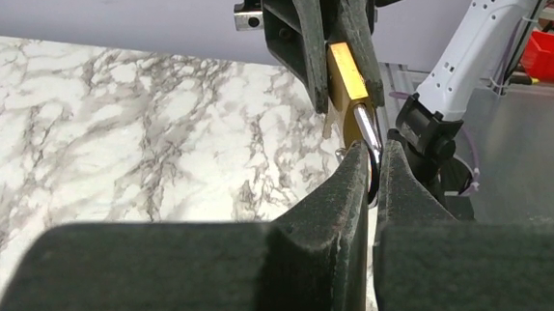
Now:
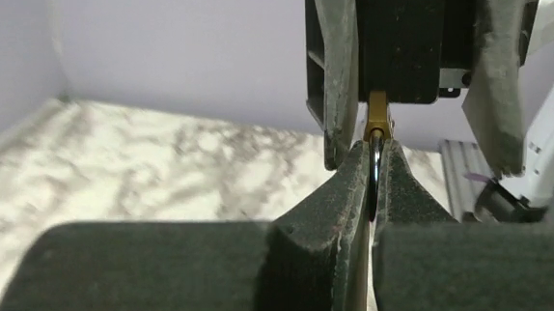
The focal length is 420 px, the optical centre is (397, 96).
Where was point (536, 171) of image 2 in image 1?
[449, 89]
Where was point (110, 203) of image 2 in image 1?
[16, 141]
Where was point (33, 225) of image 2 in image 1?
out of view
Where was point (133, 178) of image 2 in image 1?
[40, 114]
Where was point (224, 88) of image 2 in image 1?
[134, 15]
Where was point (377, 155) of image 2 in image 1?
on the gripper
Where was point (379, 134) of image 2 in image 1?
moved
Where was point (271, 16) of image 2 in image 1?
out of view
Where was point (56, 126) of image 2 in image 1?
out of view
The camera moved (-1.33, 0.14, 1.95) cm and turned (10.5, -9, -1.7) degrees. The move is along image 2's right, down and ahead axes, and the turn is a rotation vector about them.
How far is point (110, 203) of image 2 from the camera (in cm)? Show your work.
In image 1: (16, 141)
Lens distortion: too large to triangulate
Estimated depth ≈ 58.7 cm
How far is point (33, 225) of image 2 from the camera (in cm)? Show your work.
In image 1: out of view, so can't triangulate
Estimated depth ≈ 53.4 cm
